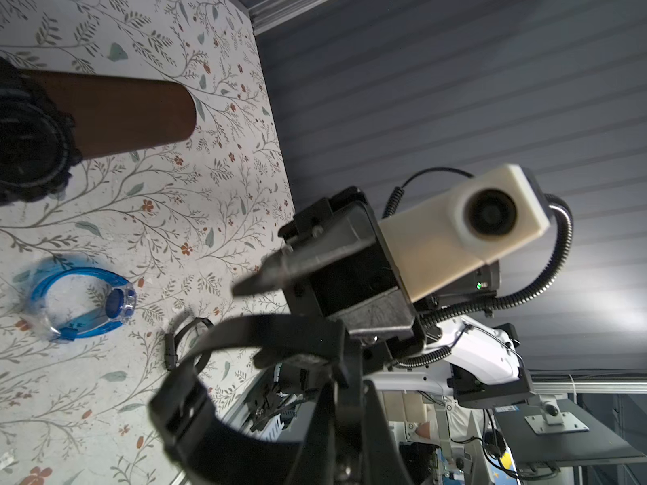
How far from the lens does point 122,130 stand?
0.653ft

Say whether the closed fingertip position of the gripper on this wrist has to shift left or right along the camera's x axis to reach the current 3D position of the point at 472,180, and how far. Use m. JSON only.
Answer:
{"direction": "right", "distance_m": 0.065}

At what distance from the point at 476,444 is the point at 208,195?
0.87m

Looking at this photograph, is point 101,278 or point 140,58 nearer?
point 101,278

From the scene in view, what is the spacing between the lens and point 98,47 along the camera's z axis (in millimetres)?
343

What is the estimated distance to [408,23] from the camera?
630 mm

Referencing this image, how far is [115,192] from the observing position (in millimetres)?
337

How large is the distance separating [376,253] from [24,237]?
12.49 inches

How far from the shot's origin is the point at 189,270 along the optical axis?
0.41m

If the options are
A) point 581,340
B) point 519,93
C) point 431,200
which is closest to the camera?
point 431,200

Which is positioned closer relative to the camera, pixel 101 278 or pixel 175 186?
pixel 101 278

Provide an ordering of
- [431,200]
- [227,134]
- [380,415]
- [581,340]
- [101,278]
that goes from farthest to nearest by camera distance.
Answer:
[581,340] → [227,134] → [101,278] → [431,200] → [380,415]

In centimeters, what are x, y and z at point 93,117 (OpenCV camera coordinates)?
(-14.2, -7.3, 17.8)

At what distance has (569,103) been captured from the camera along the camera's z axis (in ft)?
1.82

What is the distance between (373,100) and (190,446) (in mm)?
740

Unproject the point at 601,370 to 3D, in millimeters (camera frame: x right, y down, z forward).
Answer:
(690, 296, 629)

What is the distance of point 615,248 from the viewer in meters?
0.57

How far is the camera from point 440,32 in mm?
611

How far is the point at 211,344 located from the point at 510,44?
79.0 centimetres

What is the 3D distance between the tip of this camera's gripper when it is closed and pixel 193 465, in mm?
50

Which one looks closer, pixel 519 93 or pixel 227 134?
pixel 227 134

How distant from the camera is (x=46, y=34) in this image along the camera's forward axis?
298mm

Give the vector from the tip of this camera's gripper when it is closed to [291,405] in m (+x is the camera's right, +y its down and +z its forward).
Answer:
(-0.065, 0.242, 0.430)

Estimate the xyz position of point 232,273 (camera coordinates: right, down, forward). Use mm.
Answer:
(-160, 52, 495)

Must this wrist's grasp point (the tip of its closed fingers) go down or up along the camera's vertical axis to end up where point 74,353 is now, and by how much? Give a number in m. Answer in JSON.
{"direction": "down", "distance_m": 0.050}

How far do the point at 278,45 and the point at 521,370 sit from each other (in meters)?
0.86

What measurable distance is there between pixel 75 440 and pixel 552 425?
3.035ft
